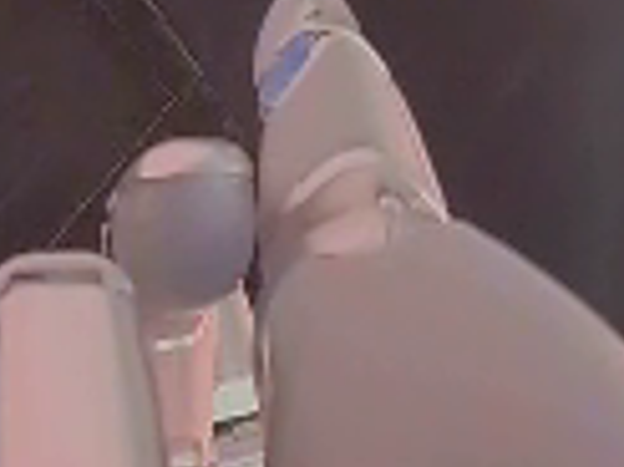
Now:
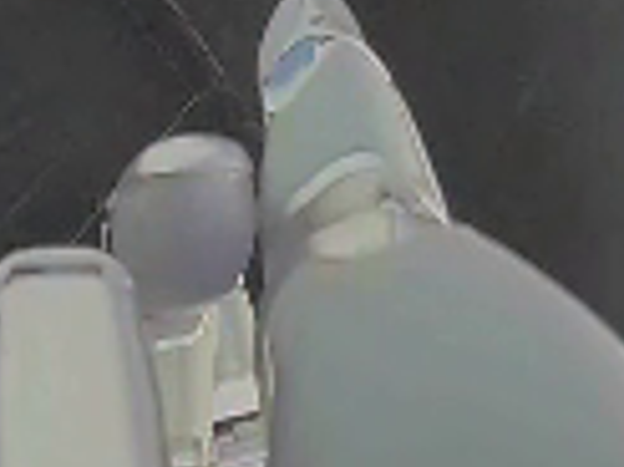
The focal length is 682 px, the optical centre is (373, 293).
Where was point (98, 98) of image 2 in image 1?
[77, 100]
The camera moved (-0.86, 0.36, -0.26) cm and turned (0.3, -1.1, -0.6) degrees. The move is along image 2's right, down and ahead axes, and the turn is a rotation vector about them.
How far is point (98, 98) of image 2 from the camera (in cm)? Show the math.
In image 1: (77, 100)
Lens distortion: too large to triangulate
Depth by eye ≈ 94.5 cm
